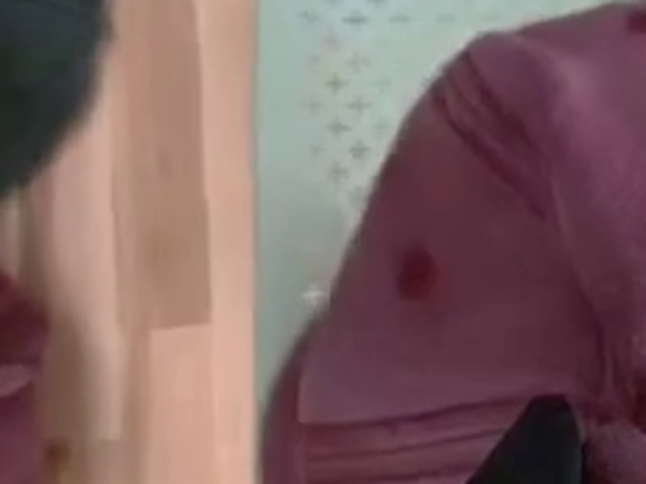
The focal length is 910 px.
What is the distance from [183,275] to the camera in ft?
1.557

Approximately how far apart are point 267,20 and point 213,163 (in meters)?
0.162

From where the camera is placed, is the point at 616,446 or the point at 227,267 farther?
the point at 227,267

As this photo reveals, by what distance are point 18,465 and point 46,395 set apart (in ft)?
0.220

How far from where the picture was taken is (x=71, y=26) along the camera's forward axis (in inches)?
19.06

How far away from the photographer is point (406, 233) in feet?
0.471

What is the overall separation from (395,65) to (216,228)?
0.590 feet

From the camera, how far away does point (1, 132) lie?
0.481 meters

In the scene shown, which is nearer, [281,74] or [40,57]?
[281,74]

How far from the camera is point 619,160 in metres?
0.123

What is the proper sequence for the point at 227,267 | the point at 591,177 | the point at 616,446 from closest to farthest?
the point at 616,446, the point at 591,177, the point at 227,267

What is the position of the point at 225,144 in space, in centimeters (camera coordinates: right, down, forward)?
(-4.6, -4.9, 48.9)

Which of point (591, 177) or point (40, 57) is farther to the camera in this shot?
point (40, 57)

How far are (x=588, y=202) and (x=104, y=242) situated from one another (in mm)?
386

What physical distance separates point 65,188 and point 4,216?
0.031m

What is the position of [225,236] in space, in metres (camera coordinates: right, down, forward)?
(-0.045, -0.002, 0.477)

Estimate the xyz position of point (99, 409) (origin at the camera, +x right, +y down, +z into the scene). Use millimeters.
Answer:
(-101, 80, 463)

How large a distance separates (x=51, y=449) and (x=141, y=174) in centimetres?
13.8

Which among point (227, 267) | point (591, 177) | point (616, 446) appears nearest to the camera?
point (616, 446)

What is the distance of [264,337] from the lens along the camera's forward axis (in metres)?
0.307

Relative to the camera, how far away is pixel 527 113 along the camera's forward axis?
13.2 centimetres

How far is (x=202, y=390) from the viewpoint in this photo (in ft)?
1.510

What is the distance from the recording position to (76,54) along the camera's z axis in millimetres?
486
